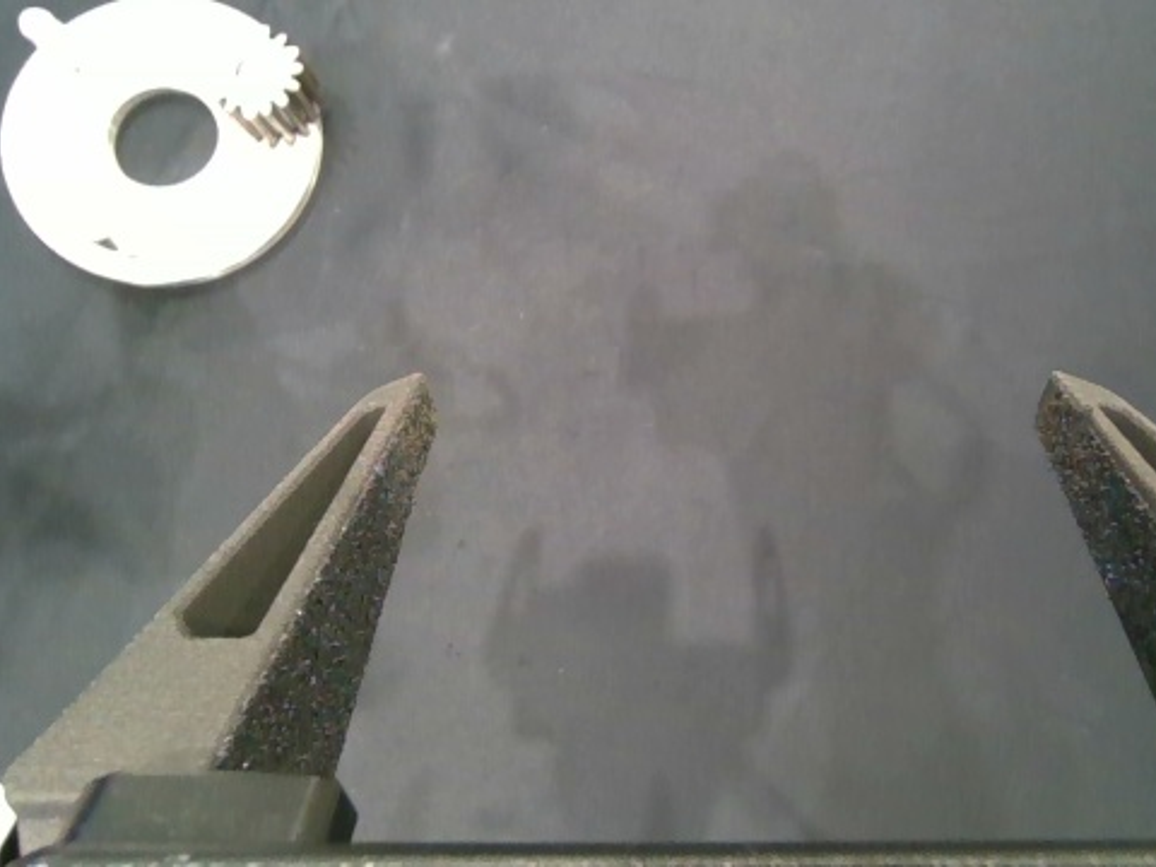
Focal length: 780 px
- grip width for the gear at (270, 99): 3.8 cm
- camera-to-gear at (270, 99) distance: 34.0 cm
